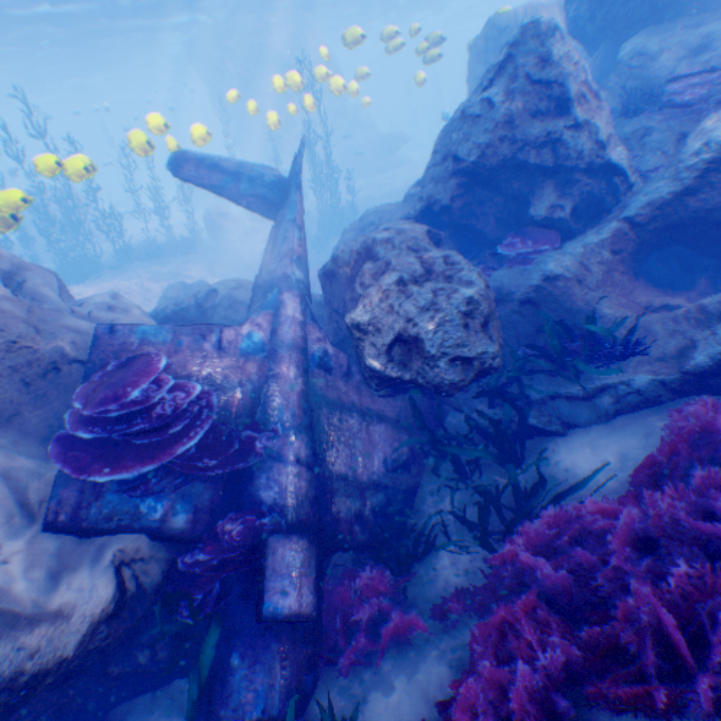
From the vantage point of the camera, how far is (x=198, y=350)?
6.02 meters

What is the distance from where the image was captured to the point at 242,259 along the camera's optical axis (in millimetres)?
21514

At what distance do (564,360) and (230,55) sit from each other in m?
36.8

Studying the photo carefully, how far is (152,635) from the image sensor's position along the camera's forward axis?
4961 mm

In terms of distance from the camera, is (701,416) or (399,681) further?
(701,416)

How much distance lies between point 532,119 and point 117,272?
66.9 ft

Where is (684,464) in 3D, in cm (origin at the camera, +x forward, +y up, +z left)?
(468, -98, -304)

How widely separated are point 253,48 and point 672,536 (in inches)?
1600

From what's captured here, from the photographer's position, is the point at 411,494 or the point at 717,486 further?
the point at 411,494

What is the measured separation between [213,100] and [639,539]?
149 ft

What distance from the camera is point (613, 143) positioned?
7.82 meters

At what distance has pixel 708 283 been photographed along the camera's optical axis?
8068 millimetres

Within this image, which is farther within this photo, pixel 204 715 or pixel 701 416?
pixel 701 416

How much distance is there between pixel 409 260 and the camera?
20.6 feet

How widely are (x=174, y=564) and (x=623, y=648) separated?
4.26 metres

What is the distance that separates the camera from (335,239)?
25716 mm

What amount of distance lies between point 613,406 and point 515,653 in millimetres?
3570

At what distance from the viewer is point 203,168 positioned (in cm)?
933

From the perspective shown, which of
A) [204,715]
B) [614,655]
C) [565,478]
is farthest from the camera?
[565,478]

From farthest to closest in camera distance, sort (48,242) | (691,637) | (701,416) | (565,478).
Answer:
1. (48,242)
2. (565,478)
3. (701,416)
4. (691,637)

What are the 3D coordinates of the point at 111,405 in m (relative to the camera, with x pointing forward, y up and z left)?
(4.58, -0.46, 2.58)

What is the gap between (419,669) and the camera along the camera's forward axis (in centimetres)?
454

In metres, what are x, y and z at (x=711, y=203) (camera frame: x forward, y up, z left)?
(7.04, 2.26, -4.98)
